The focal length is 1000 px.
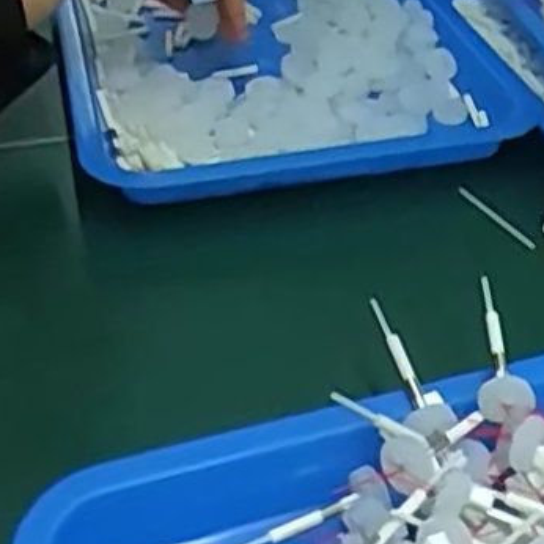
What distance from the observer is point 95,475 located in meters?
0.373

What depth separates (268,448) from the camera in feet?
1.277

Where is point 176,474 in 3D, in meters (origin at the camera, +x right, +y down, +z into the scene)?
(-0.036, 0.076, 0.380)

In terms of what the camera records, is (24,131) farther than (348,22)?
No

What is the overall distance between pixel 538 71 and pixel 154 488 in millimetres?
421

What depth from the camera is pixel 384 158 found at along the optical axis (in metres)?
0.557

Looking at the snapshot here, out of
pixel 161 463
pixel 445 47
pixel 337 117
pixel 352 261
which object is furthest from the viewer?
pixel 445 47

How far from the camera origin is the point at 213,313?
0.537m

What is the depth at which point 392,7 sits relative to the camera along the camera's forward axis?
0.712 meters

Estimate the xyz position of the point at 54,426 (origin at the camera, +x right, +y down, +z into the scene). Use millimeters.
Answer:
(-119, 85, 558)

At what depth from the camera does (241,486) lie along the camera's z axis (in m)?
0.393

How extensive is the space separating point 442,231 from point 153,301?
0.525 feet

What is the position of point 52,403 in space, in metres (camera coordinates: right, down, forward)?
(-0.119, 0.071, 0.553)

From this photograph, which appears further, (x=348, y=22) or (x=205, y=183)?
(x=348, y=22)

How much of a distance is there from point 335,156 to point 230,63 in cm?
16.0

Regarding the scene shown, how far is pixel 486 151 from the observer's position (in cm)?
56.6

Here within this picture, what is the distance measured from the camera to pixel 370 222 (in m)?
0.533

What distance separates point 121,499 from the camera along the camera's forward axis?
1.231 ft

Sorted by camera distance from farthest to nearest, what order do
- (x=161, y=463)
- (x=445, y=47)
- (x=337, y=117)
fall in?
1. (x=445, y=47)
2. (x=337, y=117)
3. (x=161, y=463)

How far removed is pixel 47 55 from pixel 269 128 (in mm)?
136

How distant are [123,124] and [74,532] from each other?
11.47 inches

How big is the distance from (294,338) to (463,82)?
21.7 centimetres

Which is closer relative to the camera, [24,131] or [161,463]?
[161,463]
